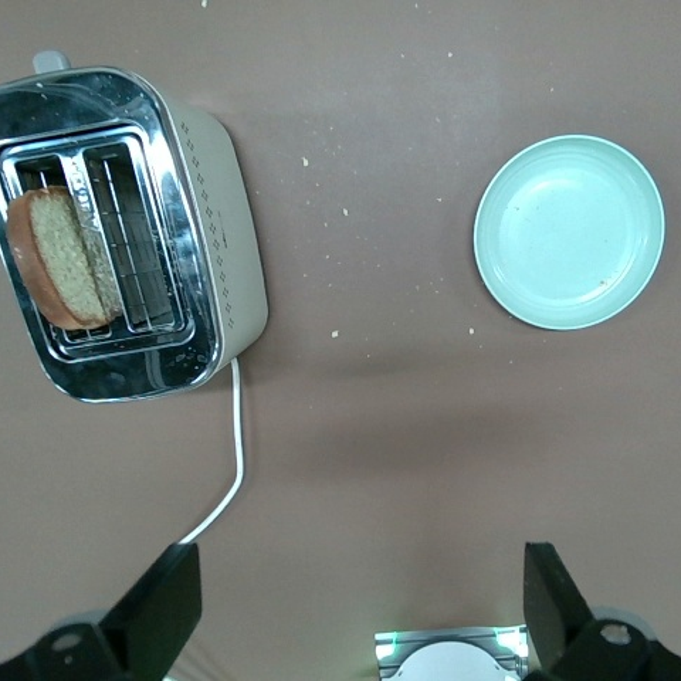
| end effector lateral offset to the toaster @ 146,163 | left 17 centimeters |
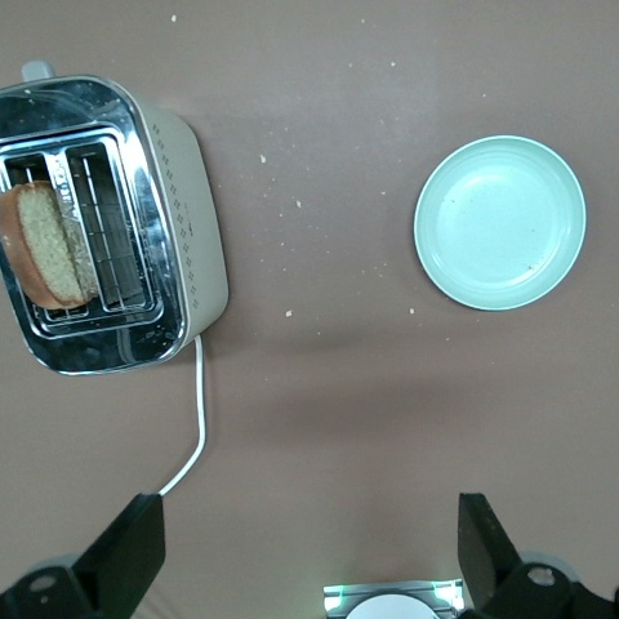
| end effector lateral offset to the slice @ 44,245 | left 23 centimeters |
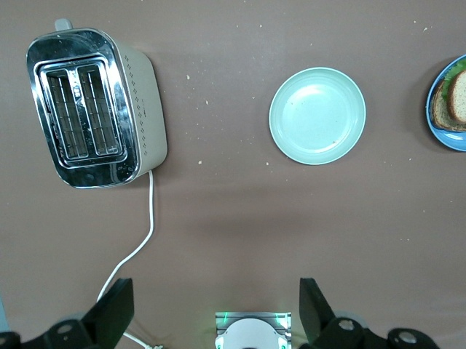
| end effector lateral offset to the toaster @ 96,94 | left 22 centimeters |
